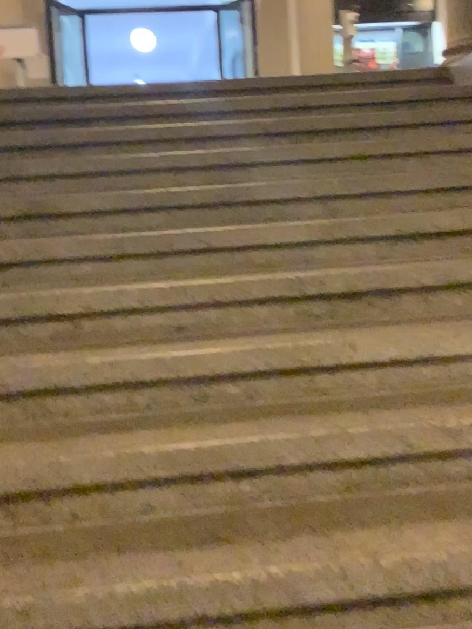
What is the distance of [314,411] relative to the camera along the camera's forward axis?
209 cm

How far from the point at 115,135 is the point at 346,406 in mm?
2112

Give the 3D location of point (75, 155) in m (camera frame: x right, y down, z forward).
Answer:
(-0.67, -0.67, 3.58)

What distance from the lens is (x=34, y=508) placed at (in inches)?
73.3

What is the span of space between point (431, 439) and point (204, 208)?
55.8 inches

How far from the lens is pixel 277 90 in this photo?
4.23 metres

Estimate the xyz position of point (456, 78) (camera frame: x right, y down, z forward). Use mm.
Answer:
(1080, -1155, 4170)

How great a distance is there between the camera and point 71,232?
2.95m

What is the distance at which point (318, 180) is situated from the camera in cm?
325

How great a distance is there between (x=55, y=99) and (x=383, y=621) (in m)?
3.33

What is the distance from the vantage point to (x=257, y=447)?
193cm

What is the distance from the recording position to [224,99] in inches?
162

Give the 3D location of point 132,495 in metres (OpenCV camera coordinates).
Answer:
(-0.22, 0.39, 1.88)

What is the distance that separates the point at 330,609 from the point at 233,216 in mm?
1655

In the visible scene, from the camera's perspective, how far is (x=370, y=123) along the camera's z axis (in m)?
3.79

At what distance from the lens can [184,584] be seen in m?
1.60
